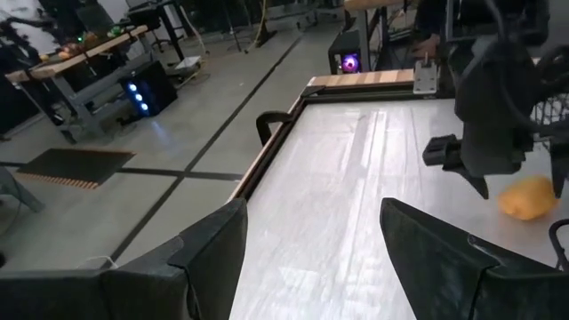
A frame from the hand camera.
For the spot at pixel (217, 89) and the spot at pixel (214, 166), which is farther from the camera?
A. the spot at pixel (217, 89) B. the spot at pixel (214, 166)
A. the spot at pixel (217, 89)
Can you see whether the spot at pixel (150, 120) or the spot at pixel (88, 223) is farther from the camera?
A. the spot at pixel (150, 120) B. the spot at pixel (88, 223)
A. the spot at pixel (150, 120)
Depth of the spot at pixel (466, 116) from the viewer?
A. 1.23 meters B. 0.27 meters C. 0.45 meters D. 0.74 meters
B. 0.27 meters
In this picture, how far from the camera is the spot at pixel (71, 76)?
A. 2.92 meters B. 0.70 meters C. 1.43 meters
A. 2.92 meters
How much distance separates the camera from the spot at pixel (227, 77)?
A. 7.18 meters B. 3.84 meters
B. 3.84 meters
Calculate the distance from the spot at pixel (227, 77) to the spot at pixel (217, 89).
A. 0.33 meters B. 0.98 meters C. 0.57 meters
A. 0.33 meters
